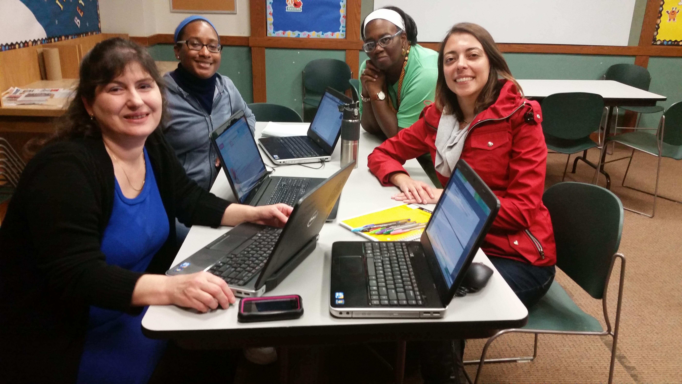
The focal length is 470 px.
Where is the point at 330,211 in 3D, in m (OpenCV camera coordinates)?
(-0.03, 0.06, 1.33)

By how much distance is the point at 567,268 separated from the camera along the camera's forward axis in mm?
1570

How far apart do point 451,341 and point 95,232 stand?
3.46 ft

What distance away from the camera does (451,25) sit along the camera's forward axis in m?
4.59

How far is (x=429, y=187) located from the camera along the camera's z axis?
175 cm

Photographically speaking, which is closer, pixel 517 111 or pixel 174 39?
pixel 517 111

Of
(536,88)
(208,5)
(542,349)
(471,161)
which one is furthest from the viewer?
(208,5)

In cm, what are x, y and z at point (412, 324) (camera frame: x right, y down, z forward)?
(15, 28, 99)

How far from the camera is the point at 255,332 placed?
97 cm

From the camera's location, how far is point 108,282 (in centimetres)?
103

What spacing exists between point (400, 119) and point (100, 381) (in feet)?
5.55

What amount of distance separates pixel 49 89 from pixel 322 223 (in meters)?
2.20

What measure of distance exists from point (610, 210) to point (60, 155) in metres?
1.52

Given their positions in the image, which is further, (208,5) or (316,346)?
(208,5)

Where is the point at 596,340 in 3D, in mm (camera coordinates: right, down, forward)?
(1159, 674, 2125)

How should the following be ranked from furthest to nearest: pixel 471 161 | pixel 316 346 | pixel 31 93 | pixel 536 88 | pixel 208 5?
pixel 208 5, pixel 536 88, pixel 31 93, pixel 471 161, pixel 316 346

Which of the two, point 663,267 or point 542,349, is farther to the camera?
point 663,267

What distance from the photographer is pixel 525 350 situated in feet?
6.70

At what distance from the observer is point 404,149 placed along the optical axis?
1988mm

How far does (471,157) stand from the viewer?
163 cm

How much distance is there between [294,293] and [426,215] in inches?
23.4

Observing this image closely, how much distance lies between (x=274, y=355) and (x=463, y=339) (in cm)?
77

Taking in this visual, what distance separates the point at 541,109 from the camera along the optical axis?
9.87 feet
